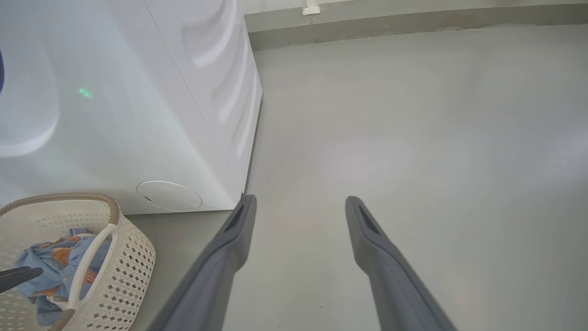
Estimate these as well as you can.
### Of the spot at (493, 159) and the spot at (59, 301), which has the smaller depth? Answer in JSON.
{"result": "spot at (59, 301)"}

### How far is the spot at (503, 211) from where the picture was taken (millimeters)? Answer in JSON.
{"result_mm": 370}

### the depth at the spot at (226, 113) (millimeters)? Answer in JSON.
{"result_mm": 399}

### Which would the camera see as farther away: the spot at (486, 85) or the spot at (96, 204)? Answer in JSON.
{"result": "spot at (486, 85)"}

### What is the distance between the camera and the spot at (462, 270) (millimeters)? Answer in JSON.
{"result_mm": 326}

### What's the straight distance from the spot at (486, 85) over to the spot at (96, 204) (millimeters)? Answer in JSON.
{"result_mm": 895}

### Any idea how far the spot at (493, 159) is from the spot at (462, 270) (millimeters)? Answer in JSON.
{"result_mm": 245}

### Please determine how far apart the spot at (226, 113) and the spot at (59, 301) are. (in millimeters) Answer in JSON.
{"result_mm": 386}

